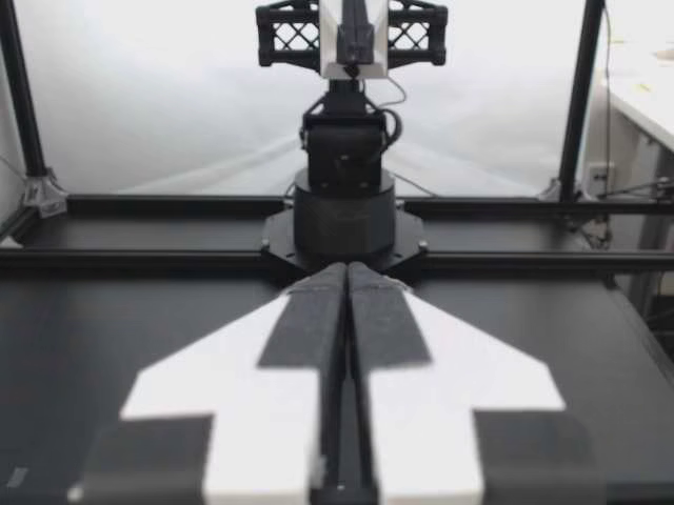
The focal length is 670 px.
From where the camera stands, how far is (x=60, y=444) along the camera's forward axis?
21.32 inches

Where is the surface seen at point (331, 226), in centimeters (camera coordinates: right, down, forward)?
(-3.0, -2.5, 76.1)

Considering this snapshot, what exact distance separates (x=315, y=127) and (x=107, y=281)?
0.298m

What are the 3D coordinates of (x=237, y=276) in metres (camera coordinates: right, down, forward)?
(-0.140, 0.032, 0.782)

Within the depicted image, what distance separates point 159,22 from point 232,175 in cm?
24.7

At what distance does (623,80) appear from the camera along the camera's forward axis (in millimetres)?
1568

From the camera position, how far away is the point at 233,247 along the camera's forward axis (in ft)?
2.777

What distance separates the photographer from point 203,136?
1.017 metres

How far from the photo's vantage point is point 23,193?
0.930 metres

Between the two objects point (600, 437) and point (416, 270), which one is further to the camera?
point (416, 270)

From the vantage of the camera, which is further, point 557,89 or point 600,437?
point 557,89

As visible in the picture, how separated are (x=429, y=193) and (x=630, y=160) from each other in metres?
0.650

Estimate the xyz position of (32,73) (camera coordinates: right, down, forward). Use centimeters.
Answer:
(-45.9, -24.8, 94.4)

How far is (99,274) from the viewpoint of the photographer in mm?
788

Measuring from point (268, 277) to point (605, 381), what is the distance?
37.9 centimetres

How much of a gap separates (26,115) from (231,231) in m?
0.317

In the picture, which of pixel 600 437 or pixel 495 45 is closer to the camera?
pixel 600 437

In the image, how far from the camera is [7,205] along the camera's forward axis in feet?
2.953

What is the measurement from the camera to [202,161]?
3.401 ft

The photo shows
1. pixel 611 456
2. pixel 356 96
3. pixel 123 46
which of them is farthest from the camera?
pixel 123 46

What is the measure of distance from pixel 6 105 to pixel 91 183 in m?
0.177

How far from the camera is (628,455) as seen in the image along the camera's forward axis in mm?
533

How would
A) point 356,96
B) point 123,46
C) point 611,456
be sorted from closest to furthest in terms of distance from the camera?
1. point 611,456
2. point 356,96
3. point 123,46
